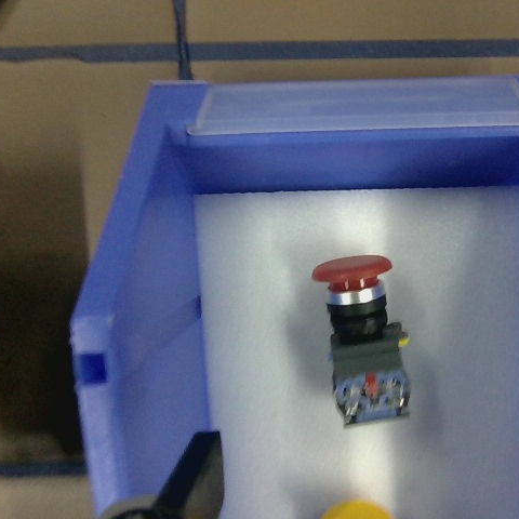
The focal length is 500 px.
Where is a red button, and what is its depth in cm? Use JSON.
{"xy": [353, 273], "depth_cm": 23.4}
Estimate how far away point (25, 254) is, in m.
0.288
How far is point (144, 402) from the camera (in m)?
0.177
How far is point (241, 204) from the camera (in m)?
0.257
